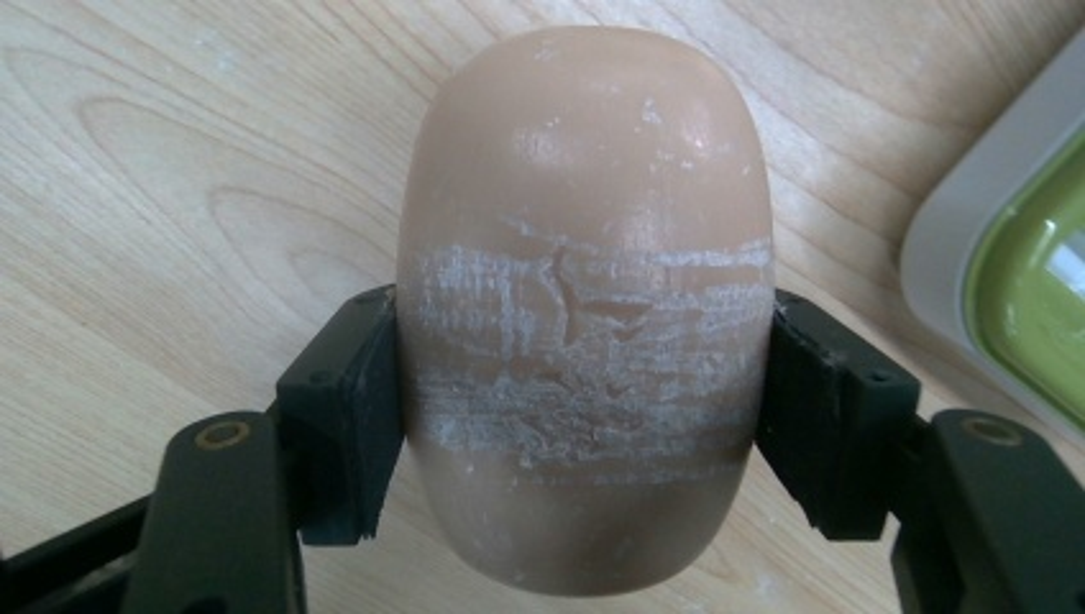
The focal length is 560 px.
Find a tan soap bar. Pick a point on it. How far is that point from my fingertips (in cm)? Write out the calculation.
Where the fingertips would meet: at (585, 339), depth ≈ 11.2 cm
Tan soap bar: at (582, 295), depth ≈ 6.9 cm
Ahead = object depth − fingertip depth = 6.9 − 11.2 = -4.3 cm
Right of the fingertips ≈ -0.4 cm
Down from the fingertips ≈ -0.8 cm
Total distance = √(ahead² + right² + down²) = √((-4.3)² + (-0.4)² + (-0.8)²) = 4.4 cm
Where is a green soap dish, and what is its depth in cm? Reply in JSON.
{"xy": [1022, 269], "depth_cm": 9.9}
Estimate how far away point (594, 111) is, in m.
0.066
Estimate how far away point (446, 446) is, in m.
0.081
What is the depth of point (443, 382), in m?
0.078
